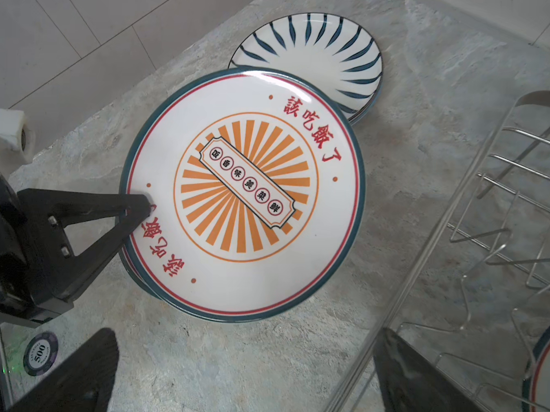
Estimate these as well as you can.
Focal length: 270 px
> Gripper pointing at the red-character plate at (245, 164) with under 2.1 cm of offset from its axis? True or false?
true
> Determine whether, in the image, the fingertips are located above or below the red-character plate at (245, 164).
below
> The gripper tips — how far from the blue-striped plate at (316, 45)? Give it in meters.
0.398 m
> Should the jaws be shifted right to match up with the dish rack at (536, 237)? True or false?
true
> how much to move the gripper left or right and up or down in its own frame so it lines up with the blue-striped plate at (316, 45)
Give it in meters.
right: 0.116 m and up: 0.081 m
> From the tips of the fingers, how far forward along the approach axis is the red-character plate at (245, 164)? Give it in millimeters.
137 mm
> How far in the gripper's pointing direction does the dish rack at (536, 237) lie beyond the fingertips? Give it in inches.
5.9 in
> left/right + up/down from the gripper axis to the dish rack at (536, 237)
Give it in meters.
right: 0.287 m and down: 0.069 m
